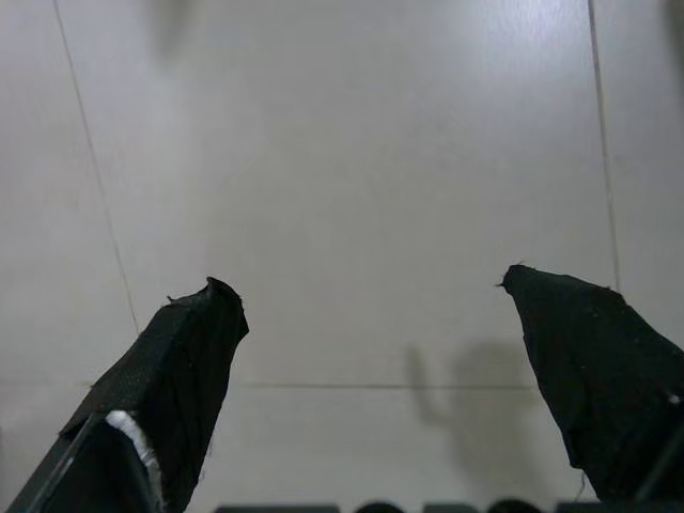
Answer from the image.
Would the spot at pixel (400,168) be more than 270 millimeters from the camera in this shot? True or false?
=> true
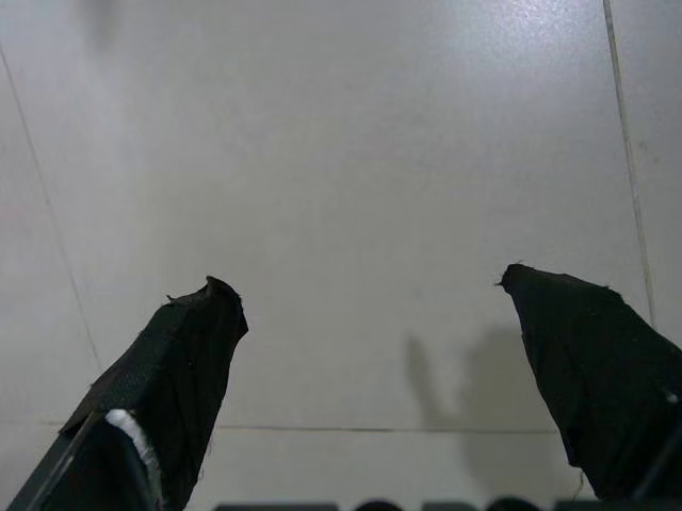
Would the spot at pixel (184,379) be more than 200 millimeters from the camera in this shot? True or false?
=> false
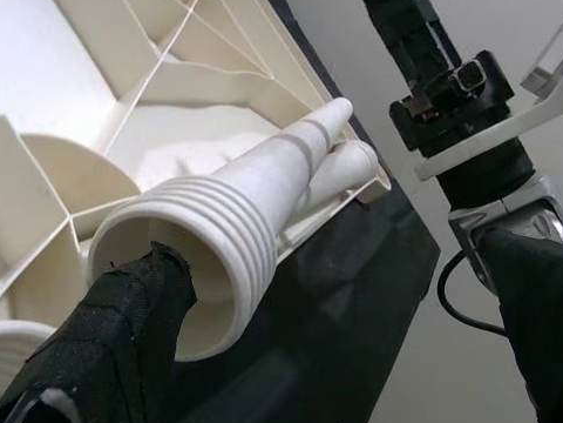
Would the spot at pixel (61,102) be more than 100 millimeters from the camera in this shot? True or false?
=> true
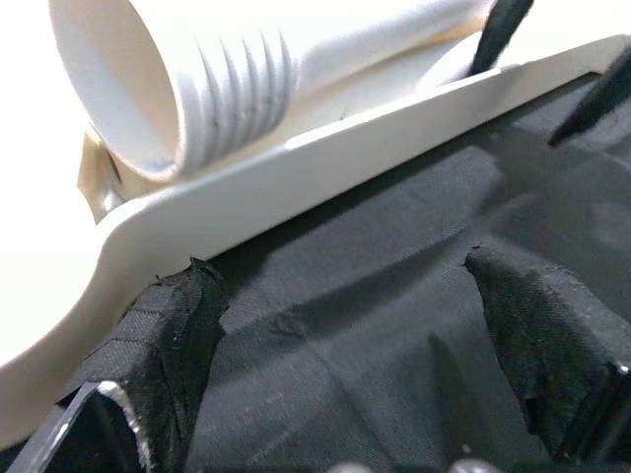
Would the spot at pixel (293,323) be more than 200 millimeters from the camera in this shot? True or false?
=> false
